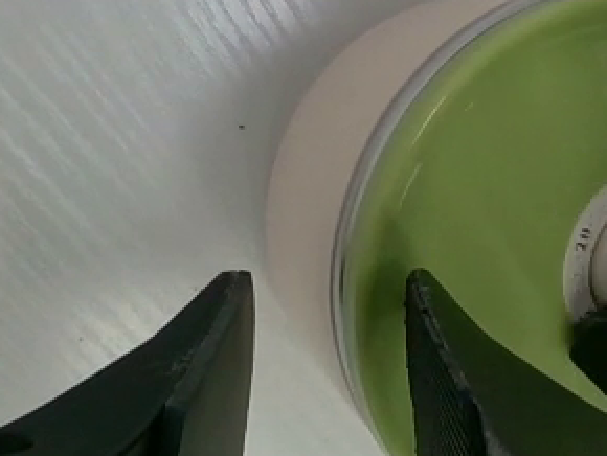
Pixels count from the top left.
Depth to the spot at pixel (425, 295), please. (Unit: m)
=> About 0.127m.
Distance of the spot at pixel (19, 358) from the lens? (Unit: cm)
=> I'd estimate 19.5cm.
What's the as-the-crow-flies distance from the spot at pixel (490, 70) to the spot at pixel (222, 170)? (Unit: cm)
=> About 8.0cm.
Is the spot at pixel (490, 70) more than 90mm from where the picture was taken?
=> Yes.
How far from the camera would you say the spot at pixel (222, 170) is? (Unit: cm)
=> About 19.9cm from the camera.
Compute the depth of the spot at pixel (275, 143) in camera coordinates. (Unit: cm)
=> It's 20.1cm away.
